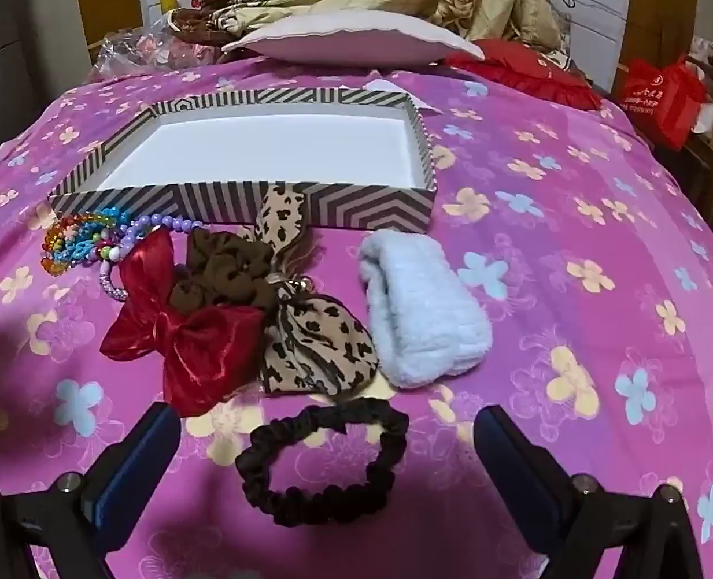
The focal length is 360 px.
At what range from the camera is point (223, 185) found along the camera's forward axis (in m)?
0.214

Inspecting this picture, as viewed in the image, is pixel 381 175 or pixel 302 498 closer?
pixel 302 498

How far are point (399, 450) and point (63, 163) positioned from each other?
0.538 meters

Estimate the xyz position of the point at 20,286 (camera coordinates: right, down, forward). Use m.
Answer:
(-0.275, -0.006, 0.193)

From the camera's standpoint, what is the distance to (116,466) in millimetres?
64

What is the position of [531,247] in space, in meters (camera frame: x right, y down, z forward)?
(0.134, -0.033, 0.246)

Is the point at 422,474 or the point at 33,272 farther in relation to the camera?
the point at 33,272

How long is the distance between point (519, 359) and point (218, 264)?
6.45 inches

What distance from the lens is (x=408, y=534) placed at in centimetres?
11.9

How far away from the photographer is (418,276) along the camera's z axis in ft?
0.507

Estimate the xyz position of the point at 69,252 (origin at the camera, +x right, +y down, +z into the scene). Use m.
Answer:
(-0.217, -0.031, 0.204)

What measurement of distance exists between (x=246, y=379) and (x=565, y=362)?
16.6 cm

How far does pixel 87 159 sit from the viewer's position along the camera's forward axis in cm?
26.5

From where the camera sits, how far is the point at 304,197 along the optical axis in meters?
0.207

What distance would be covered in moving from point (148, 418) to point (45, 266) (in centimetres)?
23.2

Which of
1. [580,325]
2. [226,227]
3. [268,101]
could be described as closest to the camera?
[580,325]

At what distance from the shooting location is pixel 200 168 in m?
0.302

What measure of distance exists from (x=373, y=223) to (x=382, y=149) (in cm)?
13.2

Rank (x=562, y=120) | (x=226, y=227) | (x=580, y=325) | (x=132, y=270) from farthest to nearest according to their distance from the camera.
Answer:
(x=562, y=120)
(x=226, y=227)
(x=580, y=325)
(x=132, y=270)

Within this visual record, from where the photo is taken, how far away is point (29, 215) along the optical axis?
9.35 inches

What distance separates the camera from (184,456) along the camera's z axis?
0.134 m

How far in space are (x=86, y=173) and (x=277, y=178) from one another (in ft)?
0.670

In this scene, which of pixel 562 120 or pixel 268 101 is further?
pixel 562 120
